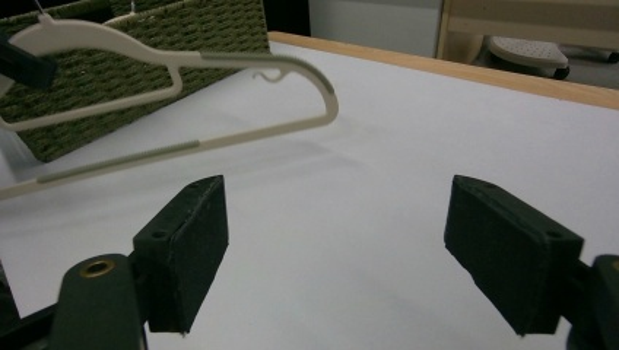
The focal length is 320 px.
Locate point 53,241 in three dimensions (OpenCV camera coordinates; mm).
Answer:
(-225, 59, 277)

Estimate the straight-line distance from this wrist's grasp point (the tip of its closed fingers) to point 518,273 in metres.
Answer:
0.059

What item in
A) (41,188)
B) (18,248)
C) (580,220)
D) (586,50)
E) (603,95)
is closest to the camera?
(580,220)

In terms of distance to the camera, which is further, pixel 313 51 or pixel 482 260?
pixel 313 51

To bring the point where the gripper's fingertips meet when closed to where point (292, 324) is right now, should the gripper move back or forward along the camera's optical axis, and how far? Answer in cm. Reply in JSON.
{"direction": "forward", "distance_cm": 8.6}

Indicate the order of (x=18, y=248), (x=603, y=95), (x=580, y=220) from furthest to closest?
(x=603, y=95) → (x=18, y=248) → (x=580, y=220)

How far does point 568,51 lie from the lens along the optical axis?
1.665 metres

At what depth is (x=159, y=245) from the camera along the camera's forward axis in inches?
2.60

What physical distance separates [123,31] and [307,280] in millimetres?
372

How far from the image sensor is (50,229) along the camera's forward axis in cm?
28.9

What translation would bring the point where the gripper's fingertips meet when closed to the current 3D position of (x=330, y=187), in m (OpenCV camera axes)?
(0.011, 0.005, 0.176)

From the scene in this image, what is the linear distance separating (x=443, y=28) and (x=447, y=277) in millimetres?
1442

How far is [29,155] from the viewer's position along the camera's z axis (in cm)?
39.7

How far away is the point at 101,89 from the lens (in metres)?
0.389

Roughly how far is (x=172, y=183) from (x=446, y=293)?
264 mm

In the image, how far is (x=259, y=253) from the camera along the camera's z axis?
0.243 metres

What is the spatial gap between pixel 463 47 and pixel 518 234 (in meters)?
1.821

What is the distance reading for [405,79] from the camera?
43.6 cm

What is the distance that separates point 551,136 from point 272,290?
0.980ft

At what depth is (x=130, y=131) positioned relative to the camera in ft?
1.352

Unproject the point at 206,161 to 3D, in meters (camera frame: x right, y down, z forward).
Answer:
(-0.111, -0.015, 0.343)

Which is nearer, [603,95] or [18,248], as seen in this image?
[18,248]

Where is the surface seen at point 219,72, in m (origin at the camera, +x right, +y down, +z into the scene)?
(-0.141, -0.162, 0.499)

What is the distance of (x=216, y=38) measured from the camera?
18.65 inches

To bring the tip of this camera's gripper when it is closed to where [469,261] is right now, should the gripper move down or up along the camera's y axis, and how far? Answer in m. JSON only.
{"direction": "down", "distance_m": 0.018}

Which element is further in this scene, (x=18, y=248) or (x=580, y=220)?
(x=18, y=248)

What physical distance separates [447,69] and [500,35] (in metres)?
1.048
